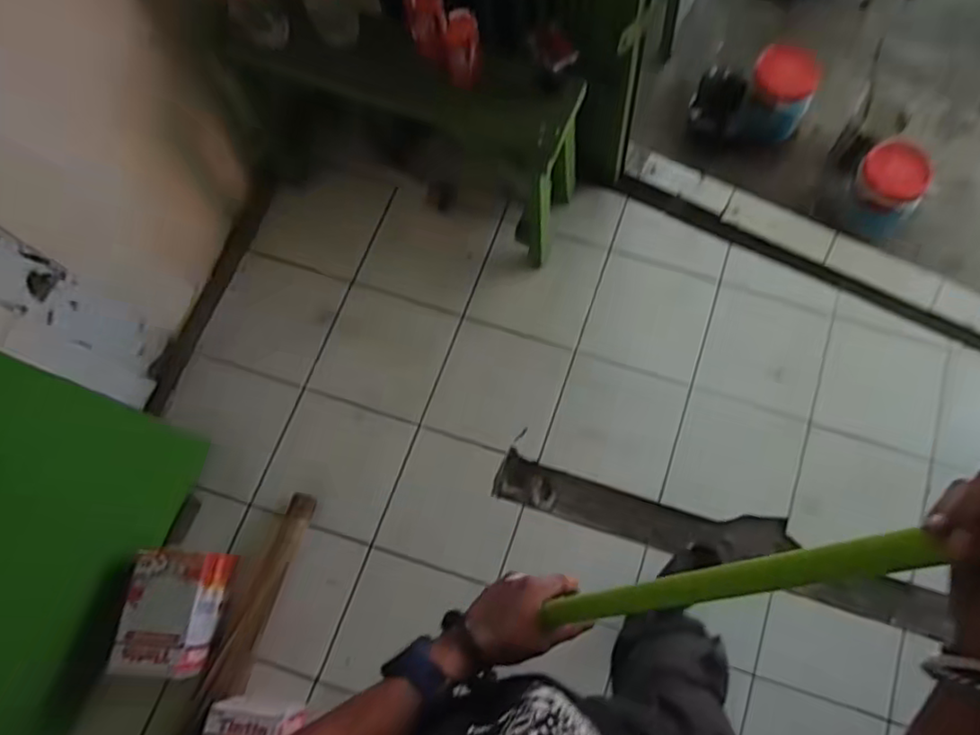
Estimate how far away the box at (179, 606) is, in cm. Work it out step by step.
Opposite edges: (187, 551), (152, 678)
Actual size ~ 27.6 cm
Size in the image = sqrt((187 - 152)**2 + (678 - 551)**2) = 132 px
Focal length ~ 620 px
Distance from the camera = focal length * actual size / size in the image = 620 * 27.6 / 132 = 129.6 cm
